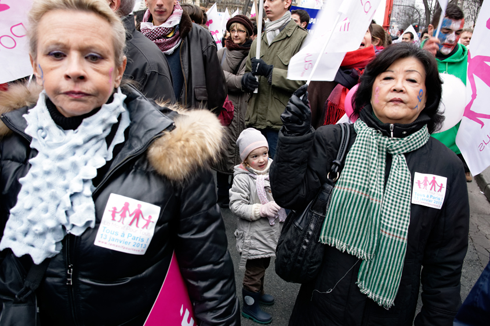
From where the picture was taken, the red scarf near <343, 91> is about 3.10 metres away.
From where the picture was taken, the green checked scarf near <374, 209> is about 1.87 metres away.
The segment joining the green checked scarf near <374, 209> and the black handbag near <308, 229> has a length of 0.25 metres.
